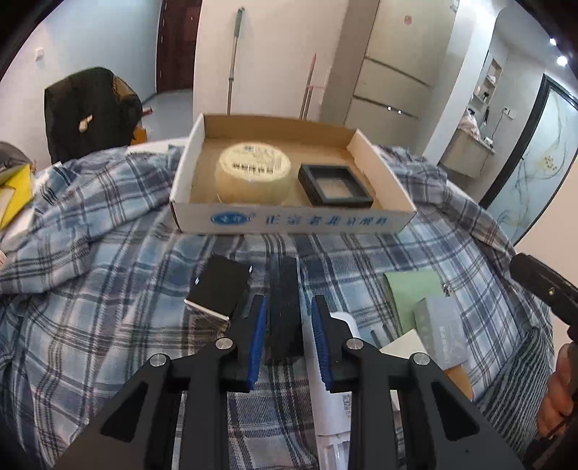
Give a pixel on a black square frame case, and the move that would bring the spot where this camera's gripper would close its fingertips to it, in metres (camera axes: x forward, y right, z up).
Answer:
[334,184], offset (0.129, 0.055, 0.106)

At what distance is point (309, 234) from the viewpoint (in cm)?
21.1

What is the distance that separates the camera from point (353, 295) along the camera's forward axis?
0.18 meters

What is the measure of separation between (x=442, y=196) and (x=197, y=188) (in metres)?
0.34

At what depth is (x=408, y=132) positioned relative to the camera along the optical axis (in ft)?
3.87

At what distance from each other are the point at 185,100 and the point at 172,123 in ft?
3.23

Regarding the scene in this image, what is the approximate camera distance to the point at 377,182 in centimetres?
27.3

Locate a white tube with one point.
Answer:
[332,397]

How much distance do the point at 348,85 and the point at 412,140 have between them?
1.900ft

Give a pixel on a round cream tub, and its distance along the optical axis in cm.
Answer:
(252,173), 17.4 cm

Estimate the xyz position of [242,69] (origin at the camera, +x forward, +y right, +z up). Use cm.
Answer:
(110.5, -30.7, 114.8)

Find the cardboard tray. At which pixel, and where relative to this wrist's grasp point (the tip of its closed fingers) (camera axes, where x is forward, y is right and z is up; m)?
(289, 220), offset (0.056, 0.001, 0.055)

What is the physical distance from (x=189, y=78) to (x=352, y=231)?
422.0 cm

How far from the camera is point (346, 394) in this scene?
10.7 cm

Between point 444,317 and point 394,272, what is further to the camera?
point 394,272

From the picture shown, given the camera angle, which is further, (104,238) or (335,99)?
(335,99)

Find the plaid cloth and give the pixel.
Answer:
(108, 289)

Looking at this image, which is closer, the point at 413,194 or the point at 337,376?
the point at 337,376

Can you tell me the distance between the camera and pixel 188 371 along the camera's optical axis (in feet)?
0.20

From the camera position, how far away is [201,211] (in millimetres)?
162

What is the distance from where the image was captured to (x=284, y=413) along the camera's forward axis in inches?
4.27

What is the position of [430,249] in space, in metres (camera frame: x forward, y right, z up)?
(0.237, 0.177, -0.006)
